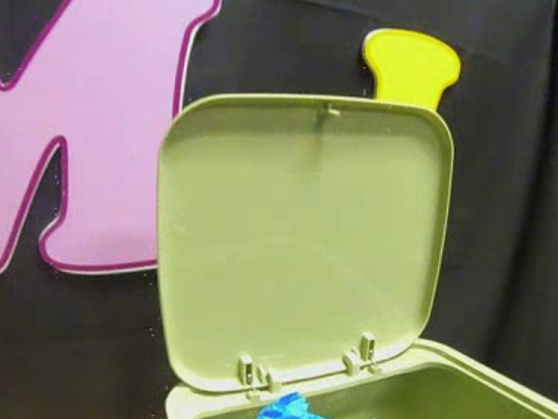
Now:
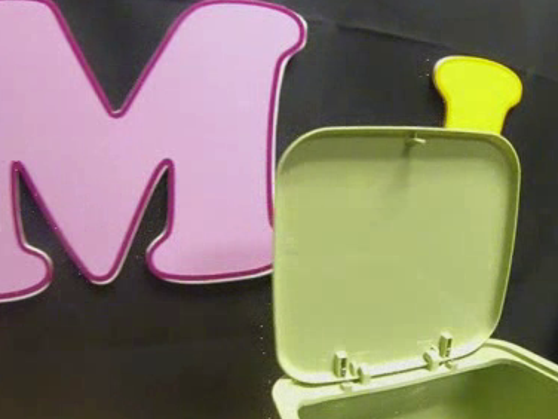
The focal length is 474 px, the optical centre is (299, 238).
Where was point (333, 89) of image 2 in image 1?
[250, 63]
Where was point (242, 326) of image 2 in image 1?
[144, 323]
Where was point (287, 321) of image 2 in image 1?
[178, 317]
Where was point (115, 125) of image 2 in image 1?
[3, 99]
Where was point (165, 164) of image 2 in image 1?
[57, 141]
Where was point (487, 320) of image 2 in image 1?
[415, 317]
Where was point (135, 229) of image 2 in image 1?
[25, 215]
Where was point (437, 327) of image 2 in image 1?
[357, 326]
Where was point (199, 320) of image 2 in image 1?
[98, 316]
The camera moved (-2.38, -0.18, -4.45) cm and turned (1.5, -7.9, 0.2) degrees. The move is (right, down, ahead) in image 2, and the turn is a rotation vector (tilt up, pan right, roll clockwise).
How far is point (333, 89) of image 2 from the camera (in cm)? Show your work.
In image 1: (250, 63)
Lens distortion: too large to triangulate
Depth by eye ≈ 43.8 cm
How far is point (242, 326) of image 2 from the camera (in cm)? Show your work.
In image 1: (144, 323)
Lens distortion: too large to triangulate
Depth by eye ≈ 48.5 cm
